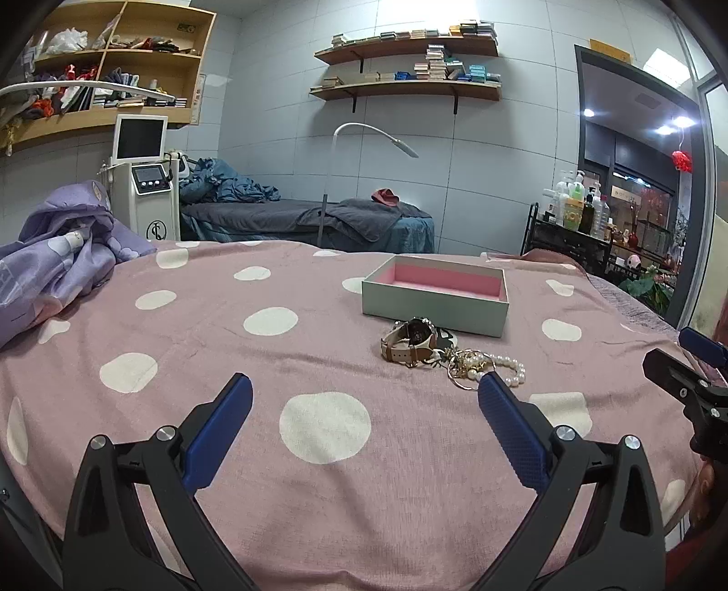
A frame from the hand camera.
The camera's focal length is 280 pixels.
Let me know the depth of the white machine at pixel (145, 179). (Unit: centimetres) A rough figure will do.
101
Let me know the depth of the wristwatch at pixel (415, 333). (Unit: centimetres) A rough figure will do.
32
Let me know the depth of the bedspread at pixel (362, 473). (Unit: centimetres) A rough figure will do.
16
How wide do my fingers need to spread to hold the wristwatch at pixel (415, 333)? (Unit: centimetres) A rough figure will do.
6
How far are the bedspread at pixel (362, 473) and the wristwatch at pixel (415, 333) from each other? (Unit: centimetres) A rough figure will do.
19
